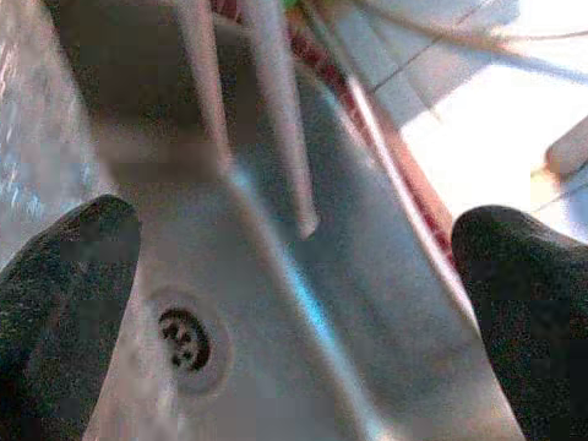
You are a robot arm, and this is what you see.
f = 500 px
Between the spot at pixel x=107, y=290 and the spot at pixel x=299, y=255, the one that comes first in depth is the spot at pixel x=107, y=290.
Between the spot at pixel x=7, y=286 and the spot at pixel x=425, y=15, the object deeper in the scene is the spot at pixel x=425, y=15.
The camera depth at the spot at pixel x=382, y=266 is 43.4cm.
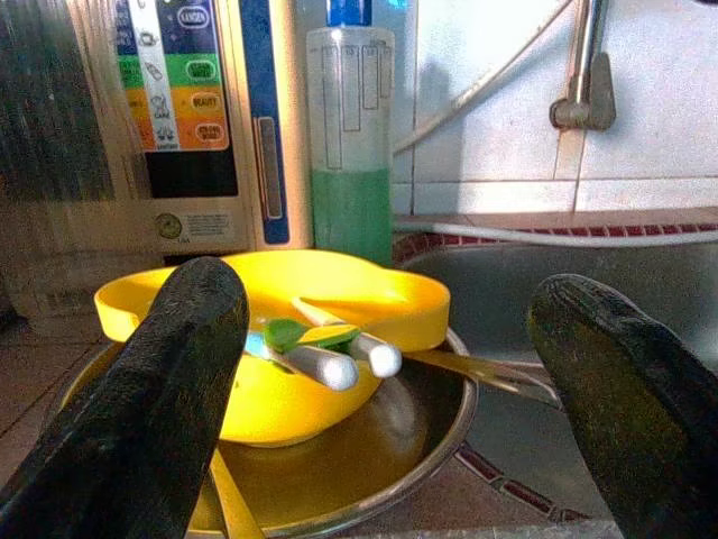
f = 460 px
Between the spot at pixel x=29, y=142 and the spot at pixel x=113, y=245, the one that comes first in depth is the spot at pixel x=29, y=142.
Between the spot at pixel x=424, y=504 and the spot at pixel x=686, y=96, the object deeper in the scene is the spot at pixel x=686, y=96.
The camera depth at the spot at pixel x=112, y=255 is 31.7cm.
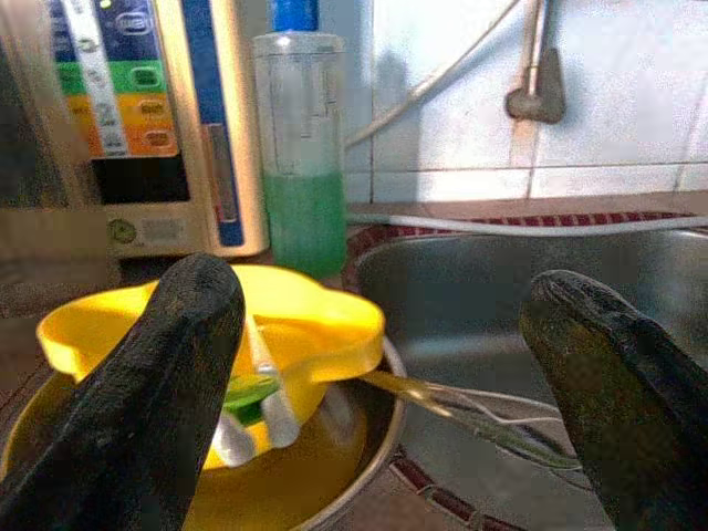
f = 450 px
Between the spot at pixel x=608, y=44 and the spot at pixel x=188, y=79, the one that comes first in depth is the spot at pixel x=188, y=79.
Between the spot at pixel x=466, y=112 and the spot at pixel x=320, y=263, the object deeper in the scene is the spot at pixel x=466, y=112.
The camera depth at the spot at pixel x=291, y=349 is 22.8cm.
